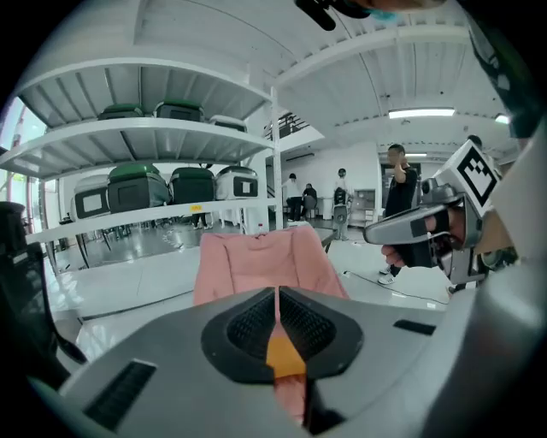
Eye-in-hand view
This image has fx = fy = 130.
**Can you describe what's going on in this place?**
This is a bright, white indoor workspace seen through a wide fisheye lens, with a gripper's dark jaws at the bottom and a padded pink fabric item in front of it. A metal rack on the left holds several bulky cases, some with green tops. On the right, a hand holds another gripper device with a black-and-white marker, and a few people stand in the background.

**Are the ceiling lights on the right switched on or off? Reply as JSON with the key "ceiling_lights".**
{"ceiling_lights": "on"}

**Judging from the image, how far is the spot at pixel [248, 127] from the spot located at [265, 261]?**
131 centimetres

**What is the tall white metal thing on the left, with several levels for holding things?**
A shelving rack

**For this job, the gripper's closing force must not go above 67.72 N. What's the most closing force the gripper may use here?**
67.72 N

